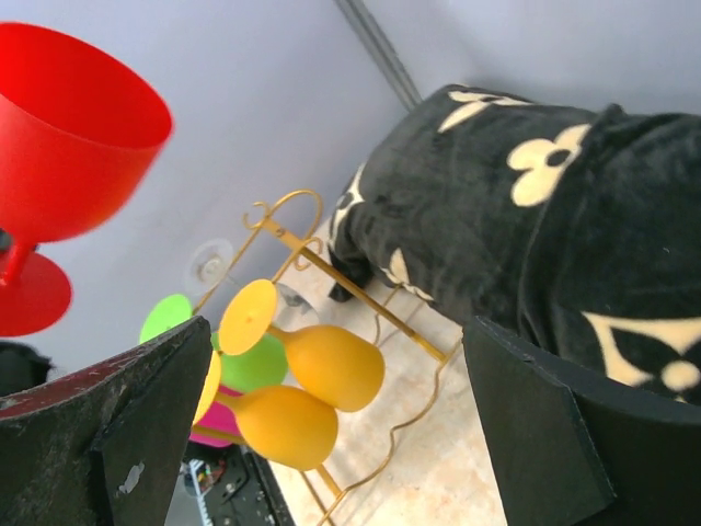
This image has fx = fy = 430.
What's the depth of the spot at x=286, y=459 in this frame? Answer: 44.4 cm
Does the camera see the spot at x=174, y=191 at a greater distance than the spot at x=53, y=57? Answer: Yes
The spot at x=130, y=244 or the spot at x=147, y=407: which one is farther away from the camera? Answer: The spot at x=130, y=244
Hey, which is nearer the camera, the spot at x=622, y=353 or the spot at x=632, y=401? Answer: The spot at x=632, y=401
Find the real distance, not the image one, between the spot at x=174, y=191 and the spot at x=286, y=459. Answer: 58.4 cm
